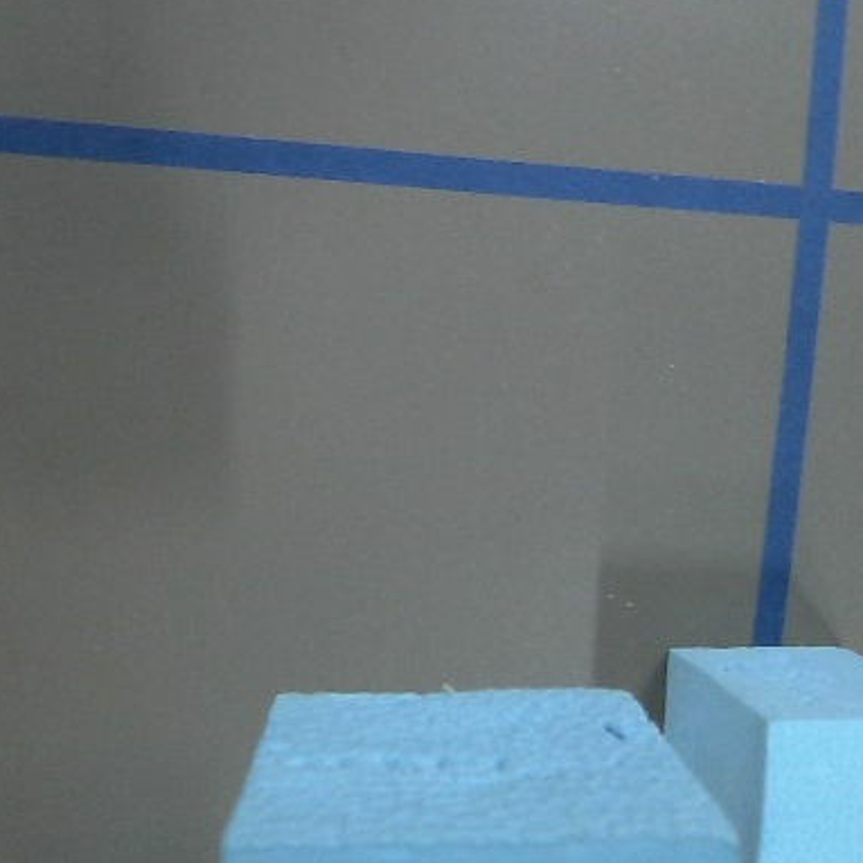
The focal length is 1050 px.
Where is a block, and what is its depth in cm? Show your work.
Location: (463, 805)
Edges: (237, 806), (717, 806)
Size in the image = 717 − 237 = 480 px
Actual size ≈ 4.9 cm
Depth = focal length × actual size / size in the image = 1050 × 4.9 / 480 = 10.7 cm
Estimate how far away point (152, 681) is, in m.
0.308
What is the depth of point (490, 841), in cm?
10.0
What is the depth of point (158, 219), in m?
0.297
